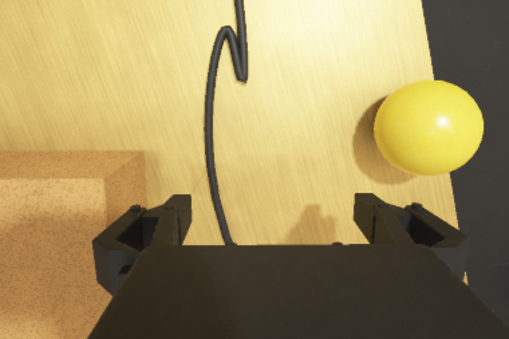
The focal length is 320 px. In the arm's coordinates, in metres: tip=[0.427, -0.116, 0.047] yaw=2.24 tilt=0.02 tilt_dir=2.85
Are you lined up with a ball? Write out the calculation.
Ball: pixel (429, 127)
Spot straight below the gripper: (266, 174)
Error right in the picture ≈ 0.081 m
Error up in the picture ≈ 0.041 m
Picture right, in the arm's axes = (cos(yaw), sin(yaw)) = (cos(2.24), sin(2.24)) = (-0.620, 0.784)
Picture up, in the arm's axes = (-sin(yaw), cos(yaw)) = (-0.784, -0.620)
Move = error right × picture right + error up × picture up = 0.081 × (-0.620, 0.784) + 0.041 × (-0.784, -0.620) = (-0.082, 0.038) m
Target = tip + move = (0.427, -0.116) + (-0.082, 0.038) = (0.345, -0.078) m
Distance to move = √((-0.082)² + 0.038²) = 0.090 m
Lined up (within 0.02 m)? 0.090 ≥ 0.02, so no
